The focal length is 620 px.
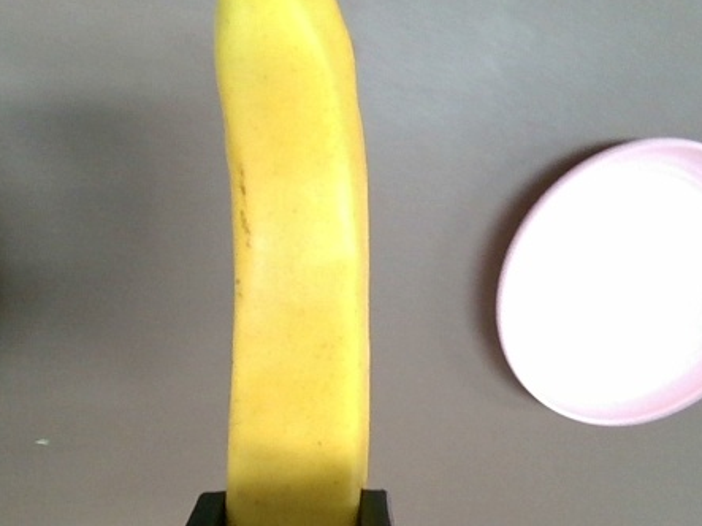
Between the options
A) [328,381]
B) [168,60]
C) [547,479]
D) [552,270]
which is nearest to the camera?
[328,381]

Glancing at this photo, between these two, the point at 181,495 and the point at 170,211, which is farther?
the point at 181,495

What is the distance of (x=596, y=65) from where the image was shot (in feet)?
1.269

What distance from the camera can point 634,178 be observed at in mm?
400

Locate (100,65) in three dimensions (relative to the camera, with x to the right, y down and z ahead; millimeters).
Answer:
(-141, -111, 347)

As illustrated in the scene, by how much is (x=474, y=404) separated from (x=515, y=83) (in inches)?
8.60

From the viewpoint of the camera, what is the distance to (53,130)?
0.352 meters

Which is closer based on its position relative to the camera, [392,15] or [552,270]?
[392,15]

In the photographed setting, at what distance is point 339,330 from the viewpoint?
0.435 feet

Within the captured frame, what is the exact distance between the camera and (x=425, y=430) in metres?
0.437

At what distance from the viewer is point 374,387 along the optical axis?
0.423 meters

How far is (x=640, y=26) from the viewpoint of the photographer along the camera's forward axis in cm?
38.5

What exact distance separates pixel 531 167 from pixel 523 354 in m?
0.124

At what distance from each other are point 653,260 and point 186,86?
322 mm

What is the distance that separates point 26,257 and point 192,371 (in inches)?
4.90

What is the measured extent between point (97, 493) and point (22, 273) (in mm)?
164

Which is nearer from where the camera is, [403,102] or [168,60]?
[168,60]

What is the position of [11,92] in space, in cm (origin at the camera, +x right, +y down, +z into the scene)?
(-19.1, -9.6, 34.3)

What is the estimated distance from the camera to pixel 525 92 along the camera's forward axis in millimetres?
385

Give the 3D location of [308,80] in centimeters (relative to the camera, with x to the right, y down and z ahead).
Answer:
(-0.9, -3.7, 12.5)

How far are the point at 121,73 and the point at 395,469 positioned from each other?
32.0cm

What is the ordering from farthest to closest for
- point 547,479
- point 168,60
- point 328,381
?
point 547,479
point 168,60
point 328,381

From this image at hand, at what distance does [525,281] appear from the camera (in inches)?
15.90
